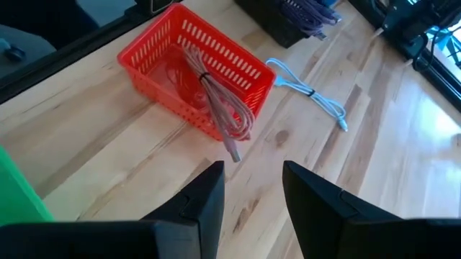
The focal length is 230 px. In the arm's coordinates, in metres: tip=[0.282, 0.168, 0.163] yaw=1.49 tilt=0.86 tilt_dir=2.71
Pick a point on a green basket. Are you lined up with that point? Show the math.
Green basket: at (23, 208)
Spot straight below the gripper: (186, 209)
Error right in the image ≈ -0.125 m
Error up in the image ≈ -0.011 m
Image right, in the arm's axes = (cos(yaw), sin(yaw)) = (cos(1.49), sin(1.49)) = (0.081, 0.997)
Image up, in the arm's axes = (-sin(yaw), cos(yaw)) = (-0.997, 0.081)
Move = error right * image right + error up * image up = -0.125 * (0.081, 0.997) + (-0.011) * (-0.997, 0.081) = (0.001, -0.126) m
Goal = tip + move = (0.282, 0.168) + (0.001, -0.126) = (0.283, 0.042) m
Length of the move = sqrt(0.001^2 + (-0.126)^2) = 0.126 m
Lined up (within 0.02 m)? 0.126 >= 0.02, so no
